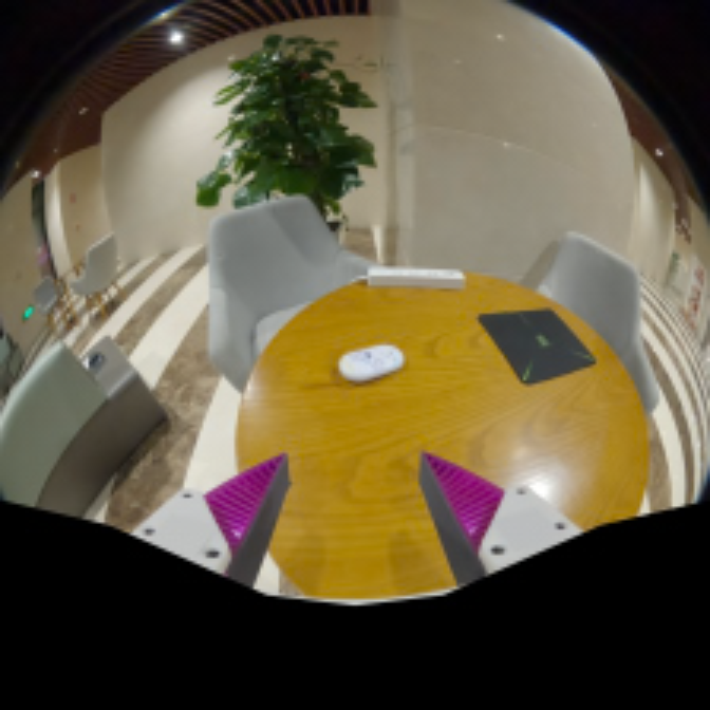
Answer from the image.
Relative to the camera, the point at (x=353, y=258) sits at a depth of 43 inches.
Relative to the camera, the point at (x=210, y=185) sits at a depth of 45 inches.
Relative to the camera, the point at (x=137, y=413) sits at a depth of 41 inches.
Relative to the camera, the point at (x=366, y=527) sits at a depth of 10 inches.
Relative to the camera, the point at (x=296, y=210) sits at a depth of 41 inches.
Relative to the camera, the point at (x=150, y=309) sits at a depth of 87 inches.
